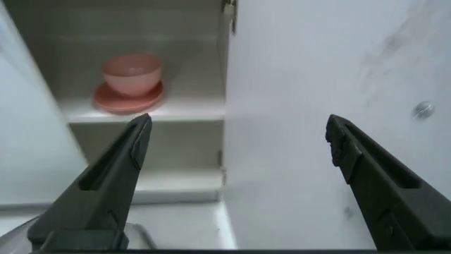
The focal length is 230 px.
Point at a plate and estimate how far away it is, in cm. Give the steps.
Position in the image: (127, 99)
Edge pixels: (94, 99), (161, 98)
Apparent span = sqrt((161 - 94)**2 + (99 - 98)**2) = 67 px
Physical span ~ 15.6 cm
Depth = focal length * physical span / apparent span = 230 * 15.6 / 67 = 53.6 cm
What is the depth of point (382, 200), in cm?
8.0
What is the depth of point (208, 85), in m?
0.611
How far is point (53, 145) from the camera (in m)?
0.531
